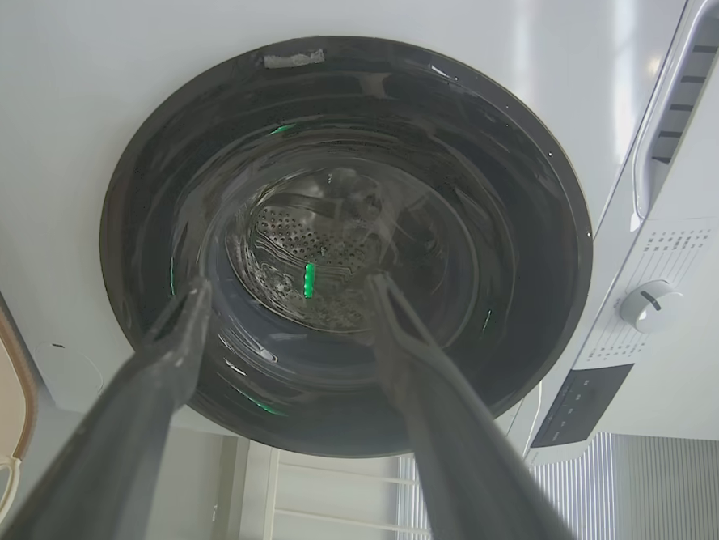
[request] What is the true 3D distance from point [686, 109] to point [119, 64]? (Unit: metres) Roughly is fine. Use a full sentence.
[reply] Point [686, 109] and point [119, 64] sit about 0.52 m from each other.
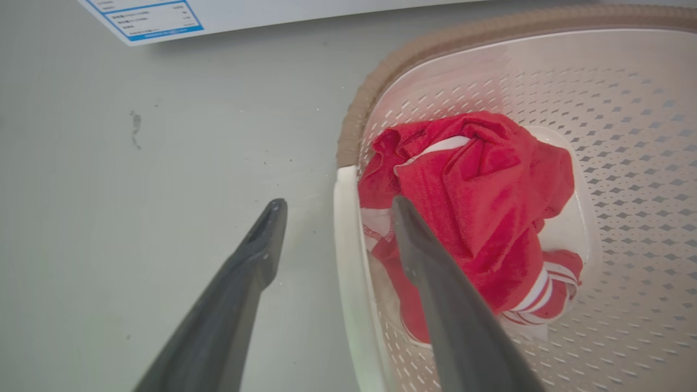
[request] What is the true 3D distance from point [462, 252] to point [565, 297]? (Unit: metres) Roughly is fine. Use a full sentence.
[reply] Point [462, 252] and point [565, 297] sit about 0.11 m from each other.
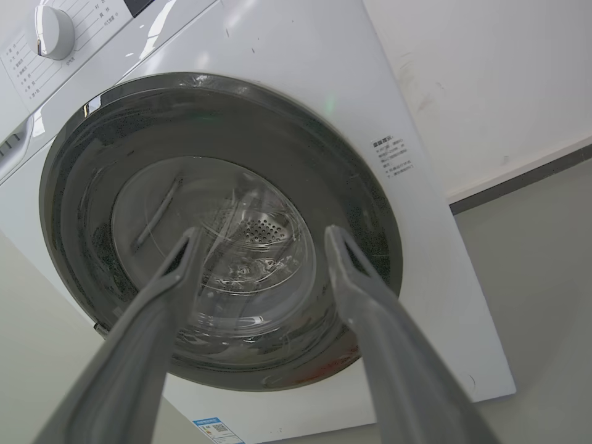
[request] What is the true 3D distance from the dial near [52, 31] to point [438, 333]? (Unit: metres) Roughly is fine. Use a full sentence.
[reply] The dial near [52, 31] and point [438, 333] sit about 0.66 m from each other.
